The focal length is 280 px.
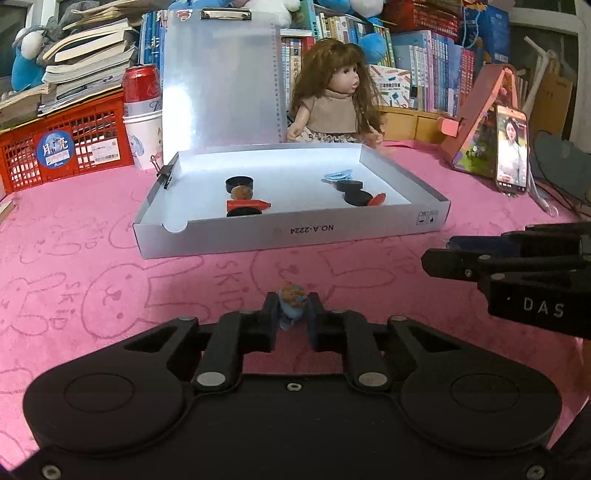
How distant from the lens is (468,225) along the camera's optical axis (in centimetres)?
28.8

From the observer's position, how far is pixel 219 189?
0.33 metres

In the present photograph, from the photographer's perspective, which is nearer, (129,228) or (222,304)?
(222,304)

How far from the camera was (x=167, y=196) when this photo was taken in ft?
0.97

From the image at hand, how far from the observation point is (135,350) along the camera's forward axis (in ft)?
0.23

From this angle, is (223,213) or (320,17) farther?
(320,17)

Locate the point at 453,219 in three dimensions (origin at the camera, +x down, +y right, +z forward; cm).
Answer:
(-1.6, 19.6, 29.8)

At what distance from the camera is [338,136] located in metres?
0.49

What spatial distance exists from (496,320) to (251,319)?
187mm

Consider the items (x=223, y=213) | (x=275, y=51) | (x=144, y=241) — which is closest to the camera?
(x=144, y=241)

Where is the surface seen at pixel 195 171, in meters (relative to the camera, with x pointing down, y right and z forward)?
(-0.090, -0.145, 0.384)

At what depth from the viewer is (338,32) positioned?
0.51m

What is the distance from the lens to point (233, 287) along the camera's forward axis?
0.629 feet

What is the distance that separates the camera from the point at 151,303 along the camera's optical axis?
172 millimetres

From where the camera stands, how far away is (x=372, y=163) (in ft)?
1.33

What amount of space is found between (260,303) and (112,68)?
1.581 feet

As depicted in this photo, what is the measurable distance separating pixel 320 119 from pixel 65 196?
0.47 m

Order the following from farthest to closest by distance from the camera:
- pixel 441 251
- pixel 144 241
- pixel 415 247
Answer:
pixel 415 247
pixel 144 241
pixel 441 251

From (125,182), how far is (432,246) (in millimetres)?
424

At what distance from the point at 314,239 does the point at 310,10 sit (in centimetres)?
52.4

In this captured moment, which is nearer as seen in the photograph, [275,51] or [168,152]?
[168,152]

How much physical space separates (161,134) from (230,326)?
43.1 cm

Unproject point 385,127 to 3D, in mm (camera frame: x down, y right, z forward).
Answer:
(-241, 211, 581)
